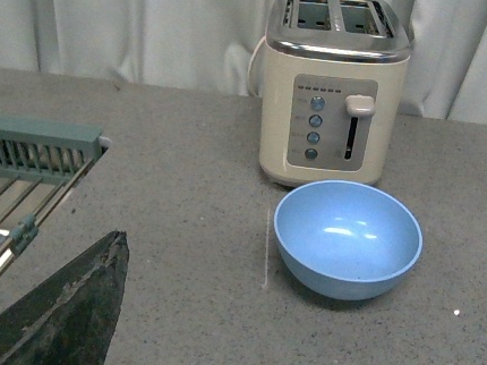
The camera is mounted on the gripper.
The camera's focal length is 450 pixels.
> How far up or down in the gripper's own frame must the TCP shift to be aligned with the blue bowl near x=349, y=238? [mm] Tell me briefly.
Shift 232 millimetres down.
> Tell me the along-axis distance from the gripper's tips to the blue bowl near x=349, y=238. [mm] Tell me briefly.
Roughly 288 millimetres.
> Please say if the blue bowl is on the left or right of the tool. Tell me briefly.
My answer: right.
